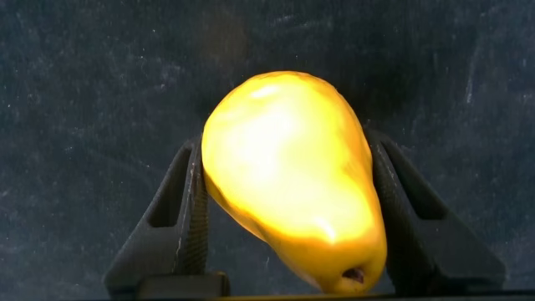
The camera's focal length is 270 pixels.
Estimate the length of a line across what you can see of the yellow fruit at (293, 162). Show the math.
True span ≈ 7.5 cm
Edges: (225, 98), (385, 248)
Apparent span = √((385 − 225)² + (248 − 98)²) = 219 px
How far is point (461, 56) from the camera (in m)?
0.13
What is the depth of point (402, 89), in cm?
13.0
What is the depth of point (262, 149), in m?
0.09
